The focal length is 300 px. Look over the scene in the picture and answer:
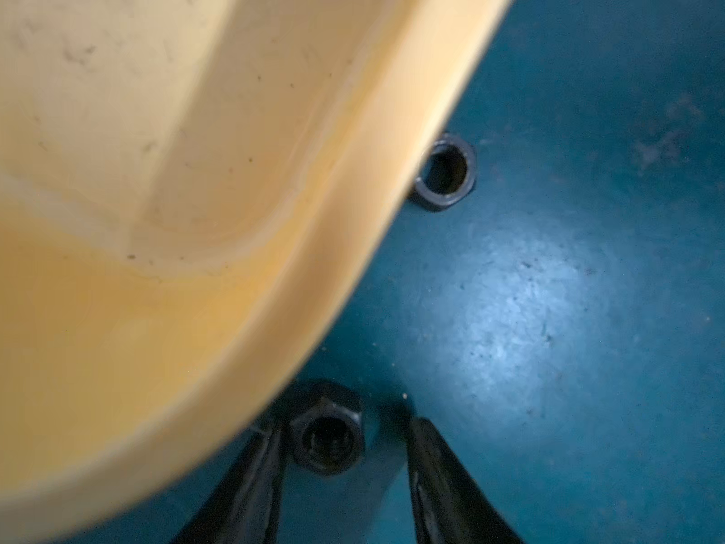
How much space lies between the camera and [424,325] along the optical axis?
93mm

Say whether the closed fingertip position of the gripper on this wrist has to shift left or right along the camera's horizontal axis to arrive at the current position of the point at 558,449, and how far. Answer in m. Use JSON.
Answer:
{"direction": "right", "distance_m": 0.067}

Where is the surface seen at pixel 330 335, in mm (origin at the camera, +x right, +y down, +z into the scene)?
(-10, 18, 92)

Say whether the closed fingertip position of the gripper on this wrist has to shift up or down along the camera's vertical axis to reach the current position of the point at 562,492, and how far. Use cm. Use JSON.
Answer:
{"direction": "down", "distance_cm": 1.9}

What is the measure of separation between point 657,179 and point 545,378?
0.064 meters

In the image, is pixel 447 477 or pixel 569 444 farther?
pixel 569 444

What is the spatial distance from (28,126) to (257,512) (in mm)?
108

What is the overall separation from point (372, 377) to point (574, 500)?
0.078 metres

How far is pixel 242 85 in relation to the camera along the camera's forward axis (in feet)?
0.254

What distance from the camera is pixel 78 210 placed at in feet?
0.258

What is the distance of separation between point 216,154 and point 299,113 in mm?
25

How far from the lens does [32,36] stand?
72 mm

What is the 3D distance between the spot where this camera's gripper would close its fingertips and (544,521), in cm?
7.1

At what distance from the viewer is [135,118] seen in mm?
76

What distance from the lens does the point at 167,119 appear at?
0.253ft

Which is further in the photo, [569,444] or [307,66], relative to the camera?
[569,444]

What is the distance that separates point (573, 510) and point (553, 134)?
4.41 inches

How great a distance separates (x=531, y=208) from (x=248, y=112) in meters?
0.083

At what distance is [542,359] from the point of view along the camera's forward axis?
9.8 centimetres

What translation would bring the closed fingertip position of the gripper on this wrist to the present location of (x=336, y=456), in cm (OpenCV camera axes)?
(-0.2, 0.1, -1.0)

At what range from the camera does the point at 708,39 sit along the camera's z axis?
88 millimetres

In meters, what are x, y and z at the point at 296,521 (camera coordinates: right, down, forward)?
(-0.022, 0.075, 0.099)

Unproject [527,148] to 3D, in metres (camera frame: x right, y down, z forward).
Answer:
(0.047, -0.033, 0.089)

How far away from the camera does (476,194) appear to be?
89 mm

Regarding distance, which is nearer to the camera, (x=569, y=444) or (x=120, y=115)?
(x=120, y=115)
